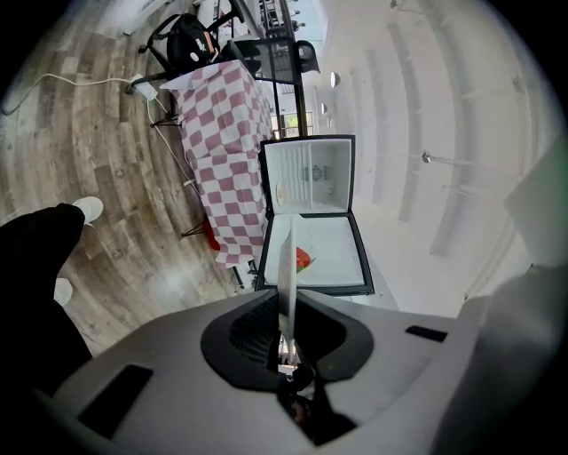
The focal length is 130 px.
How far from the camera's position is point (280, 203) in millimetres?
836

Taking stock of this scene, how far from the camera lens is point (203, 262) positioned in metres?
1.17

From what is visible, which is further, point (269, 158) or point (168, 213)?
point (168, 213)

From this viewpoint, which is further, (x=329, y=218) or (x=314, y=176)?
(x=314, y=176)

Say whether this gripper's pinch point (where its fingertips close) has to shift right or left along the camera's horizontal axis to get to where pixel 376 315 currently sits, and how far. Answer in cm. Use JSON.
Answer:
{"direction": "right", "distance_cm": 4.3}

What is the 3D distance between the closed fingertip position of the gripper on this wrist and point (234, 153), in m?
0.60

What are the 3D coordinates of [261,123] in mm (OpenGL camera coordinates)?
(-127, 588, -647)

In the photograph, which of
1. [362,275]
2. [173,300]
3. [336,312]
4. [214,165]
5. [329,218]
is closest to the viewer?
[336,312]

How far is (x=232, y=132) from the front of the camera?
49.5cm

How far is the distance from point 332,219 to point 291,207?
269 mm

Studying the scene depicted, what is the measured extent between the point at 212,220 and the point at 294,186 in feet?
1.81

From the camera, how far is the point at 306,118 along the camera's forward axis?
93.3 cm

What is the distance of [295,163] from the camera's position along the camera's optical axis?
0.79 m

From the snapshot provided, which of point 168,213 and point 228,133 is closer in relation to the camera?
point 228,133

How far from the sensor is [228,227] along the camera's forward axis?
72.3 centimetres

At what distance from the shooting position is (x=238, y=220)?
2.268 feet

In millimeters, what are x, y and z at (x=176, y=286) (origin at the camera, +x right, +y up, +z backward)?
(-834, -467, -826)

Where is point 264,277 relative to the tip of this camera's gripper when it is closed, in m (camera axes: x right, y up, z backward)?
(-0.086, -0.149, -0.398)

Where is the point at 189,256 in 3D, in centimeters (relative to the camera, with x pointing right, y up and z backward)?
(-81.0, -25.7, -100.3)

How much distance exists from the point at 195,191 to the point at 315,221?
109.4 centimetres

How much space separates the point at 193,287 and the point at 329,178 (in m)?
1.42

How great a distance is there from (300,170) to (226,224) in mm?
556

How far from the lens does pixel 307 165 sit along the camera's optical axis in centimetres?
79.0

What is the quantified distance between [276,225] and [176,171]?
93.5 cm

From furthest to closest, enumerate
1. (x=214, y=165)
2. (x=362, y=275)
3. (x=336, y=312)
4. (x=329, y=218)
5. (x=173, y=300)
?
(x=173, y=300) → (x=329, y=218) → (x=214, y=165) → (x=362, y=275) → (x=336, y=312)

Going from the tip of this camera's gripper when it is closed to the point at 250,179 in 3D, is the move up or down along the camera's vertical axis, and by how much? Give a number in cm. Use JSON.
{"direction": "up", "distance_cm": 26.8}

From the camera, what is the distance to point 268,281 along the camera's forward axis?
1.619 feet
